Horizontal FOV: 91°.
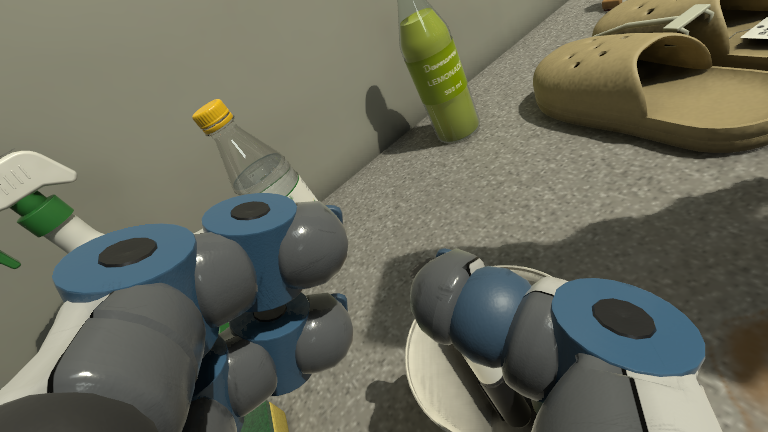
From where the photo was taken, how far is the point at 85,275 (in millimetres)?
65

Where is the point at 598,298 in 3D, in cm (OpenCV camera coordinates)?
(4.5, 1.7, 8.0)

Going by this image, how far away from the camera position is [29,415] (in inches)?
1.66

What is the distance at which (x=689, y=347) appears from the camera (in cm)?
6.8

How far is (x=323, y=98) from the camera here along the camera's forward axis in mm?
530

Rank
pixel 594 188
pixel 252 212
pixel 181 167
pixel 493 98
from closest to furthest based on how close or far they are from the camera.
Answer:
1. pixel 252 212
2. pixel 594 188
3. pixel 181 167
4. pixel 493 98

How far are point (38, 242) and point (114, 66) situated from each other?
21.0 cm

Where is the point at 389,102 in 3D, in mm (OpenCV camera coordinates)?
(9, -176, 587)

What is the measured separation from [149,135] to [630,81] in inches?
20.13

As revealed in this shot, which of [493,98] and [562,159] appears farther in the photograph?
[493,98]

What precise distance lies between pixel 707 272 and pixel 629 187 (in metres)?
0.10

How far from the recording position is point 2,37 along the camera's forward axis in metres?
0.35

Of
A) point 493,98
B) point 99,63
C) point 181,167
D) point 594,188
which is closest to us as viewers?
point 594,188

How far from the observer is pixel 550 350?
0.245 ft

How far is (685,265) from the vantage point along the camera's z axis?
27.6 centimetres

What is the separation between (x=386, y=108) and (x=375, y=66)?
64 millimetres

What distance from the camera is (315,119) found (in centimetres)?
53.4

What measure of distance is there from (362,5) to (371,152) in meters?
0.20

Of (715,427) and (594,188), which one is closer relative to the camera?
(715,427)

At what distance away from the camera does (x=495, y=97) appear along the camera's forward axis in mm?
571

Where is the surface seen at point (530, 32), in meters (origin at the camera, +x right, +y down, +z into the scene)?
(0.264, -0.330, 0.682)

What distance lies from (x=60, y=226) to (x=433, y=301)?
35.8 cm

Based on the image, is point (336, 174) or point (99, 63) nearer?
point (99, 63)
